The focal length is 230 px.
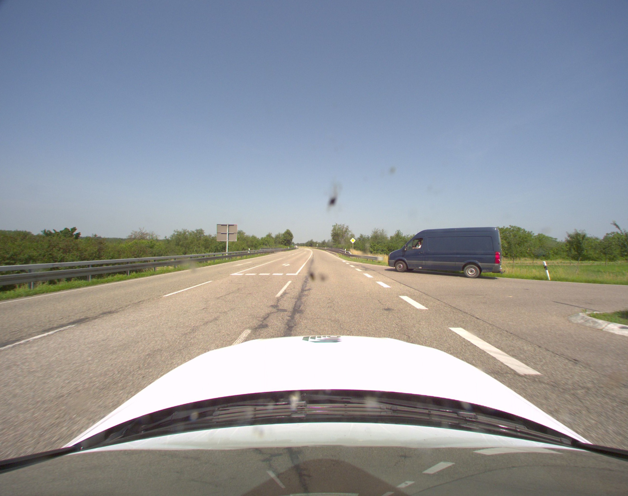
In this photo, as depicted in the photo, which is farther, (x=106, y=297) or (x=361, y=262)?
(x=361, y=262)

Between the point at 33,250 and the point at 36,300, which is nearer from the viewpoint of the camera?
the point at 36,300

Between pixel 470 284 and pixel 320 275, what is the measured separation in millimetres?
6211

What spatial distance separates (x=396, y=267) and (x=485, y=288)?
6.35 metres

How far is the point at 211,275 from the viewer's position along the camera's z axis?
11.7m

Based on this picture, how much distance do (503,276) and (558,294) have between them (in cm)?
548

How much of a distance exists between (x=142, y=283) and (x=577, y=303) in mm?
13930

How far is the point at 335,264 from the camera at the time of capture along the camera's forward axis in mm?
17687

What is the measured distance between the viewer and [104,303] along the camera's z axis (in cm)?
602

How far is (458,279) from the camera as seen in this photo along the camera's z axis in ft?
33.7

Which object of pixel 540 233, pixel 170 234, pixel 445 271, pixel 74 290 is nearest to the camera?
pixel 74 290

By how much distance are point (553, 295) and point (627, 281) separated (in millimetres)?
9140

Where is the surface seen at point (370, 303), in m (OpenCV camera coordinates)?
(1.34, 1.44, 6.02)

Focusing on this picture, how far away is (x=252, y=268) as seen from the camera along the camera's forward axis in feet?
48.9

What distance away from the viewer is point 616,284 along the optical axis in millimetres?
10122

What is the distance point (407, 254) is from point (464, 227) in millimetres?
3256

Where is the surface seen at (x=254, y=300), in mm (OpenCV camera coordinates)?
(-1748, 1449, 6448)

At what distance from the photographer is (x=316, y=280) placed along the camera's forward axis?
9847mm

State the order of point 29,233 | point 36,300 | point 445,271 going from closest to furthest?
point 36,300, point 445,271, point 29,233

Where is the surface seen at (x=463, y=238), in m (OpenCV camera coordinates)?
(7.57, -0.44, 12.30)

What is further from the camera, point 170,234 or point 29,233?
point 170,234

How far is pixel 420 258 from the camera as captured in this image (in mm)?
13578

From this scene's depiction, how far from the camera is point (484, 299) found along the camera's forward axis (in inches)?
254
